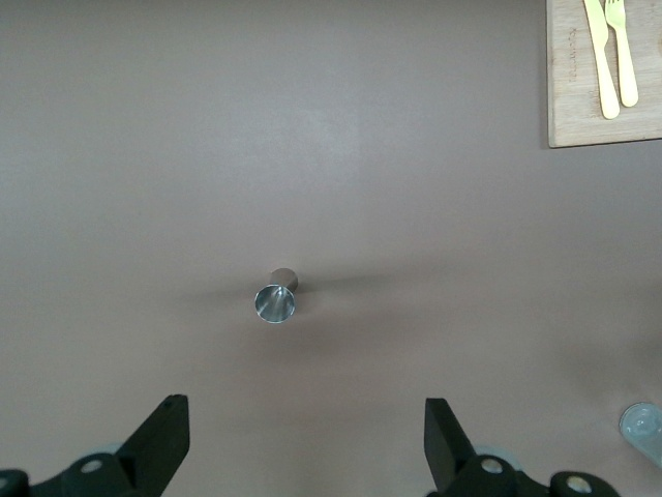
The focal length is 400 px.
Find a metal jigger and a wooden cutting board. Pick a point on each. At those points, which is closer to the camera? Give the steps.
Metal jigger: at (274, 300), depth ≈ 48.9 cm
Wooden cutting board: at (577, 123), depth ≈ 55.0 cm
Compare the depths: 48.9 < 55.0
Answer: metal jigger
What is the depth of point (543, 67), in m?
0.55
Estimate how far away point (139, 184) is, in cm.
55.8
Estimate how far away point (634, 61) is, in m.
0.53
